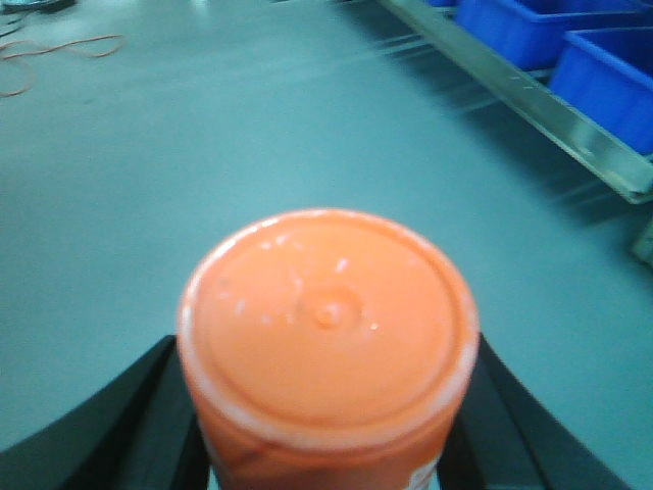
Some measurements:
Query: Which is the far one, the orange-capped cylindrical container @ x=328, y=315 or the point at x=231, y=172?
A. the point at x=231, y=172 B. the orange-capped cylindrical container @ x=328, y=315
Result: A
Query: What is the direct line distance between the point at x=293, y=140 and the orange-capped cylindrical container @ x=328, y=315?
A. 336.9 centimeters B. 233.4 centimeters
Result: B
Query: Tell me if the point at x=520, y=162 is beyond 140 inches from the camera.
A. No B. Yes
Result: A
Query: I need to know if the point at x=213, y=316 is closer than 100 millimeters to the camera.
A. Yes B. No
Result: A
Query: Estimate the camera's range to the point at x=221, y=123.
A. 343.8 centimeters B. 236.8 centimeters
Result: B
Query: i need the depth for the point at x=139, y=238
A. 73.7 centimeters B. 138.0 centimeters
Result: B
